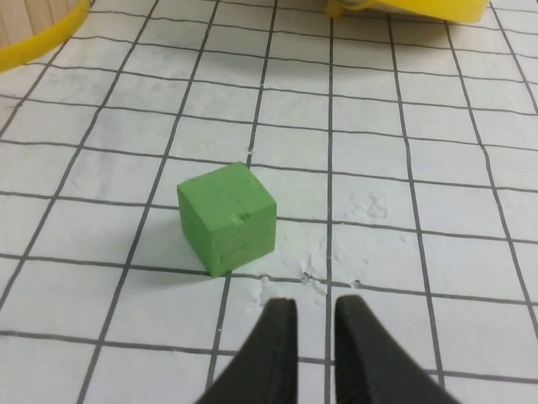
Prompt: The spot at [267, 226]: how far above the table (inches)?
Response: 0.9 inches.

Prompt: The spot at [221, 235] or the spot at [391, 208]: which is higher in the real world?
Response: The spot at [221, 235].

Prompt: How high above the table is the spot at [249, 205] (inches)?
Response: 1.4 inches.

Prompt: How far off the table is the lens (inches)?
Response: 8.3 inches.

